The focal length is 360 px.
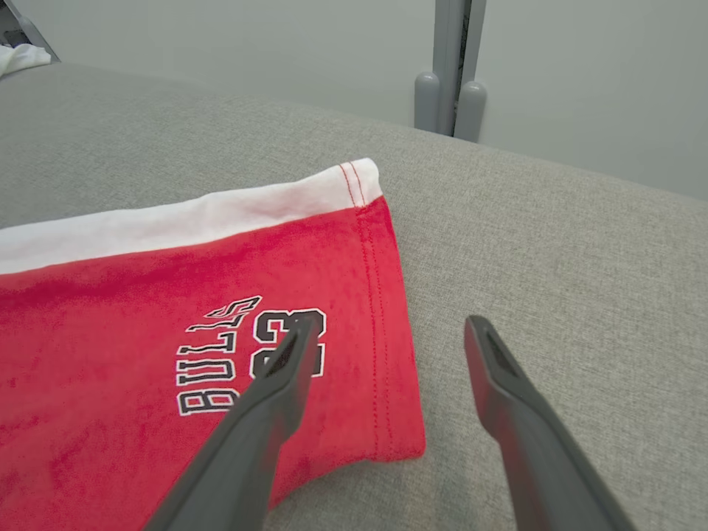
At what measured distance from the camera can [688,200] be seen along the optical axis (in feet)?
0.75

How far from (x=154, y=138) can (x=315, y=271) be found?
0.649 feet

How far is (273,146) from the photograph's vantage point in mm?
273

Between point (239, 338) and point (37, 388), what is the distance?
0.288 feet

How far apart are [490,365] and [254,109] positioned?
0.30 meters

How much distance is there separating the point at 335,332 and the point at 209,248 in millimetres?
79

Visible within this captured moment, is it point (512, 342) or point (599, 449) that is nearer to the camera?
point (599, 449)

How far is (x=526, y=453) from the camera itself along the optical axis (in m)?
0.06

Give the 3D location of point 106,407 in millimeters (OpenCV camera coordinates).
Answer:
(-98, 56, 150)

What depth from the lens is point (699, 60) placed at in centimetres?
36.2

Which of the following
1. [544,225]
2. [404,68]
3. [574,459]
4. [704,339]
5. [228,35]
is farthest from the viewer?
[228,35]

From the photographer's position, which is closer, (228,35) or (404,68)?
(404,68)

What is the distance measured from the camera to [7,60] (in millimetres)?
407

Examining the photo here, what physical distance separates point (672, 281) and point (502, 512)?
0.16m

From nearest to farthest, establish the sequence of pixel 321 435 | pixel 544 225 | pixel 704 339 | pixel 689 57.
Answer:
pixel 321 435 < pixel 704 339 < pixel 544 225 < pixel 689 57

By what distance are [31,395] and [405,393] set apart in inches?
6.14

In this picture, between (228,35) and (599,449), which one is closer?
(599,449)

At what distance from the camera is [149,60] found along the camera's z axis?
791 mm

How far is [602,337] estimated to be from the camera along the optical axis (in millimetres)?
168

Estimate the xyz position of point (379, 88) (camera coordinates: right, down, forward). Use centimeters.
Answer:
(4.1, -28.7, 59.1)

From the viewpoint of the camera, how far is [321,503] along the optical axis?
137 mm

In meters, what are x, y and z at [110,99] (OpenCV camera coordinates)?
(-0.218, -0.150, 0.339)

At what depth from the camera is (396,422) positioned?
14.0 centimetres
